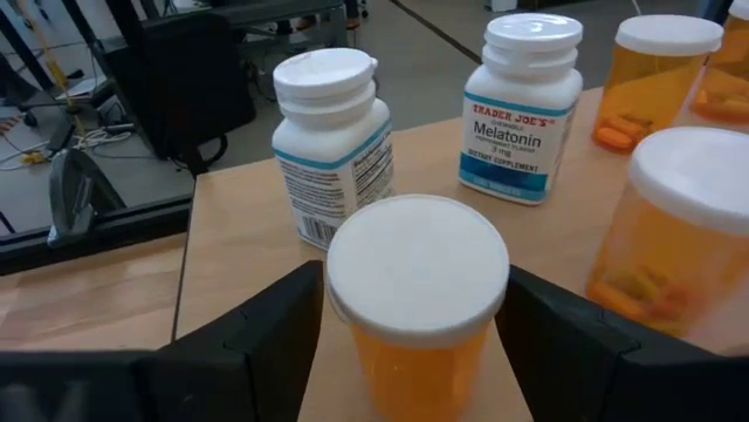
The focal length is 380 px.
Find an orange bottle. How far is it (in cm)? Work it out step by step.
Pixel: (416, 317)
Opposite edges: (337, 308), (497, 308)
Apparent size = 497 - 337 = 160 px
Real size ≈ 3.6 cm
Depth = focal length × real size / apparent size = 380 × 3.6 / 160 = 8.6 cm
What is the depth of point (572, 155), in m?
0.230
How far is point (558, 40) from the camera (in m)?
0.148
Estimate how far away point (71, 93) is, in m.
2.417
